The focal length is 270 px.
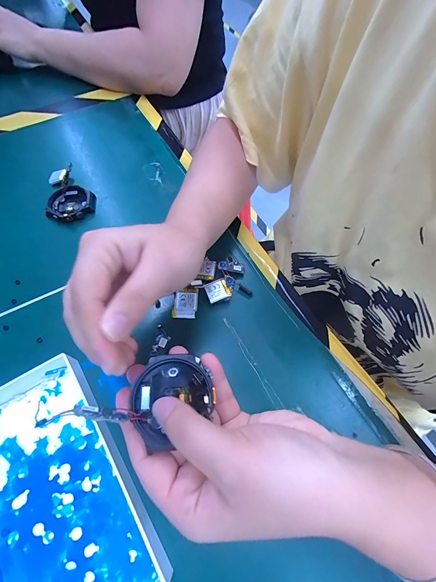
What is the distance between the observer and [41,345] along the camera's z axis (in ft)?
0.847

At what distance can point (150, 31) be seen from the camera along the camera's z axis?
377 mm

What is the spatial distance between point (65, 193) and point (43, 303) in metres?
0.145

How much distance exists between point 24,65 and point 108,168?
1.058 feet

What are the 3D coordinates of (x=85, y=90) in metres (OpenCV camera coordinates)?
(-0.216, -0.326, 0.446)

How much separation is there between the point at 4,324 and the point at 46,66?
45.1 centimetres

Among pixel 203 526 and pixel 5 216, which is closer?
pixel 203 526

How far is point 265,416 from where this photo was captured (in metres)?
0.181

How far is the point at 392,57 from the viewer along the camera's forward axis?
167 millimetres

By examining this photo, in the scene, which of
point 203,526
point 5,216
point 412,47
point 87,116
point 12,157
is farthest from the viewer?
point 87,116

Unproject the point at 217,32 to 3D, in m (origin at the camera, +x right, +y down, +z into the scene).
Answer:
(-0.001, -0.502, 0.532)

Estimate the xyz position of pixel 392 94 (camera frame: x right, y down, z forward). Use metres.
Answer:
(0.111, -0.124, 0.174)

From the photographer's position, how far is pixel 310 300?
312mm

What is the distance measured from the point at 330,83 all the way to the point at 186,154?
8.80 inches

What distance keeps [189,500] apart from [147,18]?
1.753 ft

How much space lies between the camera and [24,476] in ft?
0.673

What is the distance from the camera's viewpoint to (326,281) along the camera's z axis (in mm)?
284

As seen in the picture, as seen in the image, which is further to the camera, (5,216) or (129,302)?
(5,216)

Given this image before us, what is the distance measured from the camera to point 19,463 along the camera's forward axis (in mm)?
209

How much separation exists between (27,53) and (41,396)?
21.64 inches

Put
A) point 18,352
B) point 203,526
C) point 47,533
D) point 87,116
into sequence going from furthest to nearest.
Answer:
point 87,116
point 18,352
point 47,533
point 203,526

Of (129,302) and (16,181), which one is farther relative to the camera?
(16,181)

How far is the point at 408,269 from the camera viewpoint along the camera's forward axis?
0.693 ft
